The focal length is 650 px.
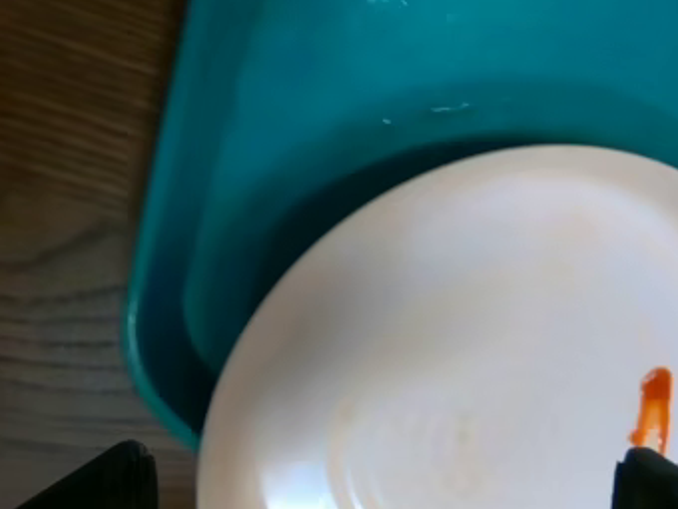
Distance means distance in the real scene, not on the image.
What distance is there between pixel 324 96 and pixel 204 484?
0.103m

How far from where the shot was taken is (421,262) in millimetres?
177

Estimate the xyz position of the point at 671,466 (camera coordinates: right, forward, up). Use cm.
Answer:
(4.4, 8.2, -2.8)

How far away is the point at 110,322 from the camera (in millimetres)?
187

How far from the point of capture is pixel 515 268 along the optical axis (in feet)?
0.599

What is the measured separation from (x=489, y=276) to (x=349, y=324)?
42 mm

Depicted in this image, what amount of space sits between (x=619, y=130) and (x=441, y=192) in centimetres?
5.7

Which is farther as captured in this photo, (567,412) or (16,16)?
(567,412)

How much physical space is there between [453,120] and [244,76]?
0.184 ft

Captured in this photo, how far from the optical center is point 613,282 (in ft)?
0.613

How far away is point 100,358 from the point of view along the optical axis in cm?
19.1

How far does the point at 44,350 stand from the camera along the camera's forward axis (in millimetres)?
188

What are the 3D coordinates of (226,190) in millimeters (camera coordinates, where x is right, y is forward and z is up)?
(-30, 174, 17)

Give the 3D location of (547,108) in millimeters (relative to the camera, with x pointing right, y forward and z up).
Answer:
(57, 173, 40)

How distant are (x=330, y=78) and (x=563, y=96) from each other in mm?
64

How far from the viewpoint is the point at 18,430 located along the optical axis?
19.7 centimetres

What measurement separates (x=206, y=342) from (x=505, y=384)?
0.294 ft

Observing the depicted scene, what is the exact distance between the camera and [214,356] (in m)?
0.190

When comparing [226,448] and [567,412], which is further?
[567,412]

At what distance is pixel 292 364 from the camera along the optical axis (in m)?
0.176

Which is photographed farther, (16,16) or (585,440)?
(585,440)
